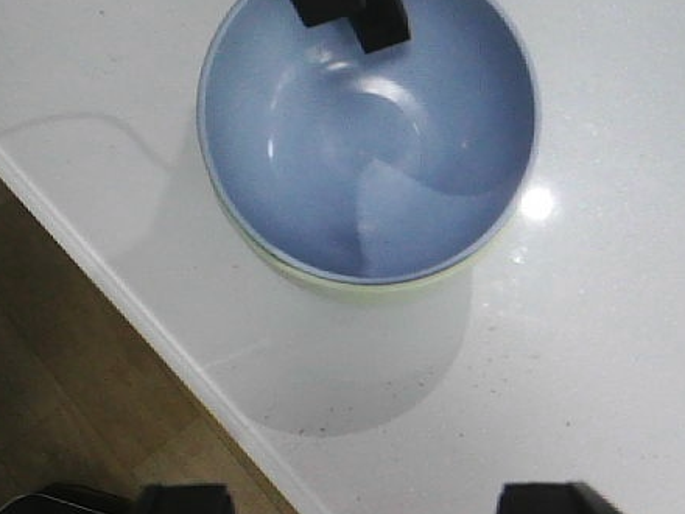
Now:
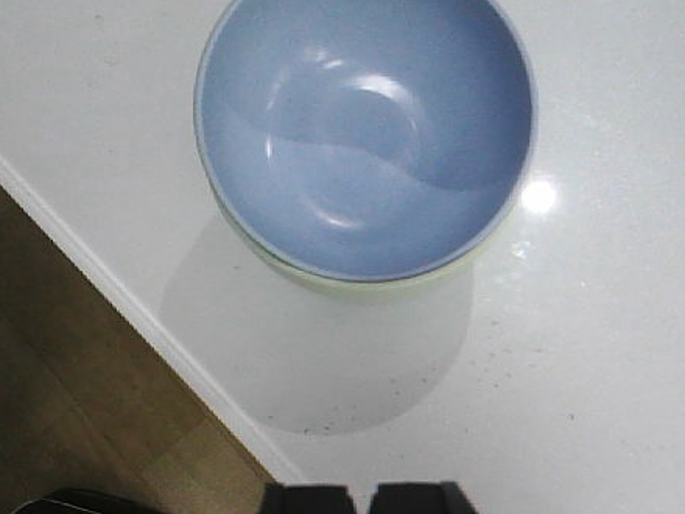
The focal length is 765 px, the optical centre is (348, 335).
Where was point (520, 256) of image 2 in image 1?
[518, 262]
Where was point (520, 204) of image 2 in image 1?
[520, 210]
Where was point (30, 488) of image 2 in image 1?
[21, 482]
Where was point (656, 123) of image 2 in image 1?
[657, 133]
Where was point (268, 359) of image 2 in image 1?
[265, 358]
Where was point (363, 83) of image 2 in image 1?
[367, 86]
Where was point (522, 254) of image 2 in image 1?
[520, 260]
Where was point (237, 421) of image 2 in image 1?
[233, 420]
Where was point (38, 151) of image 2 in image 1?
[39, 145]
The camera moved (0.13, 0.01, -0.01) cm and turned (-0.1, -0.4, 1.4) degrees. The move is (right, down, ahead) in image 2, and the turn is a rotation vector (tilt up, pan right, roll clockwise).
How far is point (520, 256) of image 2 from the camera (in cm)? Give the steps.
In image 1: (518, 262)
Lens distortion: small
Corrected for the turn = (518, 262) rotated by (0.1, 0.4, -1.4) degrees = (522, 256)
Disparity in x = 522 - 520 = 2 px, too small to triangulate
Depth by eye ~ 36.5 cm
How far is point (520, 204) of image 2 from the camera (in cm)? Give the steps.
In image 1: (520, 210)
Lens distortion: small
Corrected for the turn = (520, 210) rotated by (0.1, 0.4, -1.4) degrees = (523, 204)
Disparity in x = 523 - 520 = 3 px, too small to triangulate
Depth by eye ~ 37.4 cm
